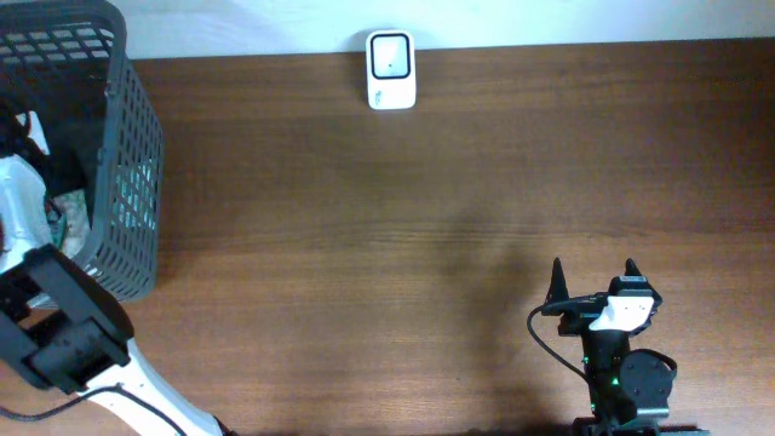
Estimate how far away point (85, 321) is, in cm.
51.9
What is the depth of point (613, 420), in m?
0.628
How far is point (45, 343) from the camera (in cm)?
51.1
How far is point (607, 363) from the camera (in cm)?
67.8
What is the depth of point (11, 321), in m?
0.488
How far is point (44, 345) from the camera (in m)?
0.511
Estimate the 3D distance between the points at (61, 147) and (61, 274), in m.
0.390
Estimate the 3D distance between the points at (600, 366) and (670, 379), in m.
0.097
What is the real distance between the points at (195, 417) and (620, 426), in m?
0.504
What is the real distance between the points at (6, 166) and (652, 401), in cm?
73.2
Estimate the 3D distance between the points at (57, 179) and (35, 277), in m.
0.353
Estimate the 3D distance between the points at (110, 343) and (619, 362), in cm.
52.9
